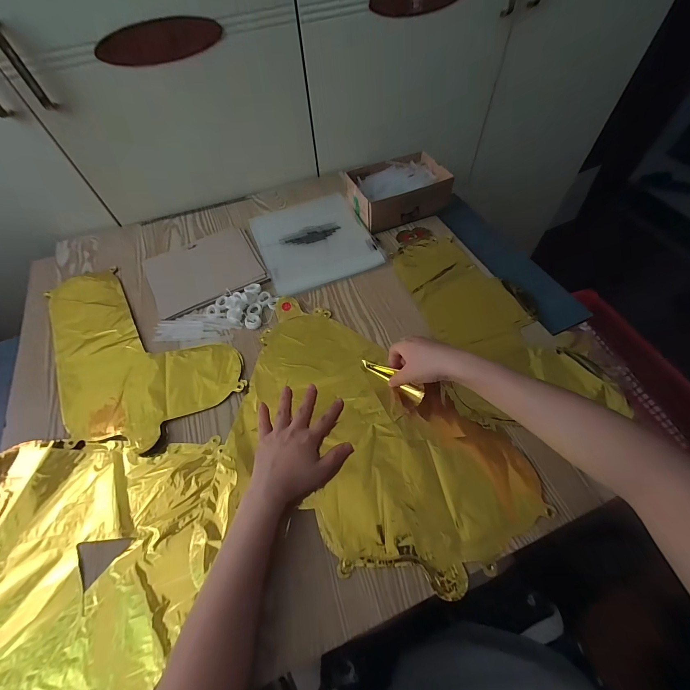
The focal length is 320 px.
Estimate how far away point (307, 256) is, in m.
0.604
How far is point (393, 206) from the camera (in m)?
0.618
